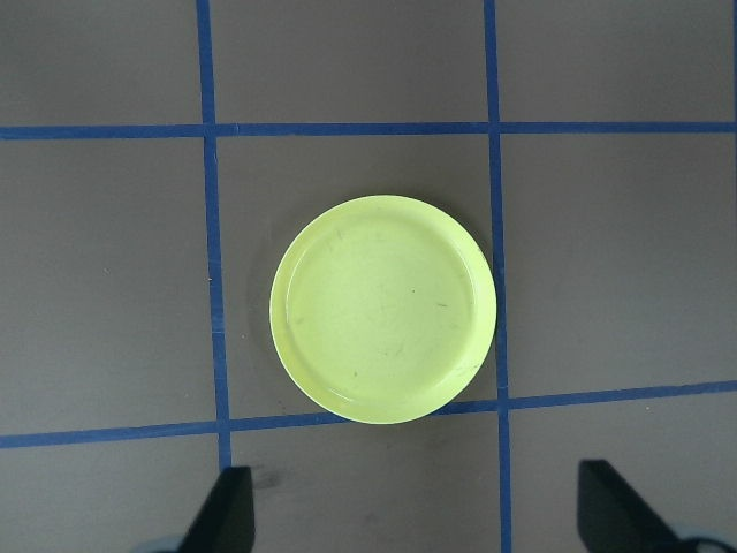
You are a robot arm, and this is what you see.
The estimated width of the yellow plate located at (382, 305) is 7.3 in.
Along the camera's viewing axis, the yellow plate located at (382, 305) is 17.5 in out.
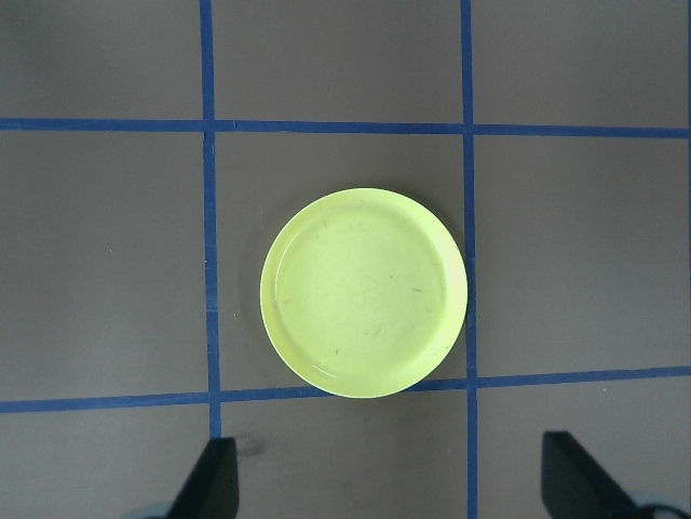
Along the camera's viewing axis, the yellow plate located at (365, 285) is 17.9 in out.
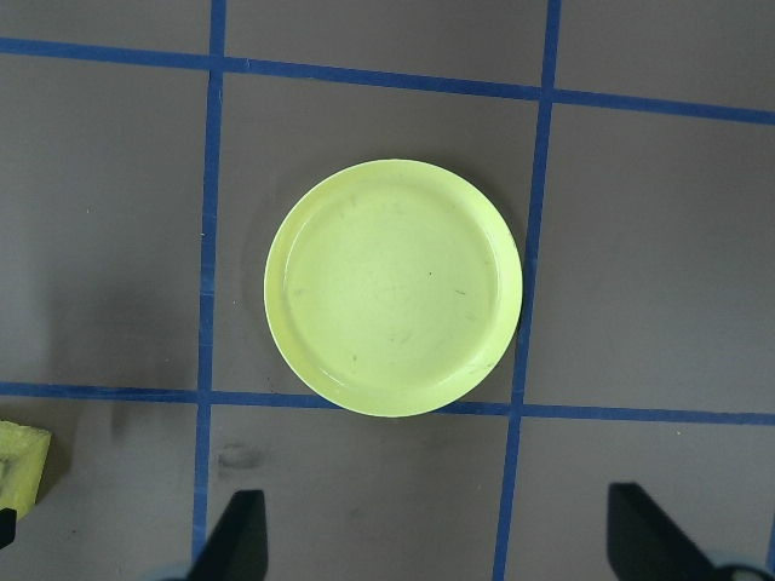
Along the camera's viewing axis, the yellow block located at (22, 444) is 15.0 in out.
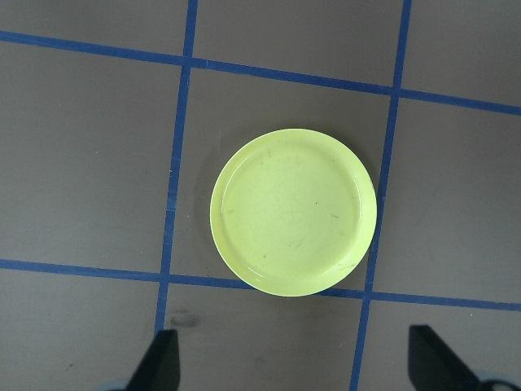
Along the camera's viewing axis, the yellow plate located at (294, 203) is 16.8 in out.
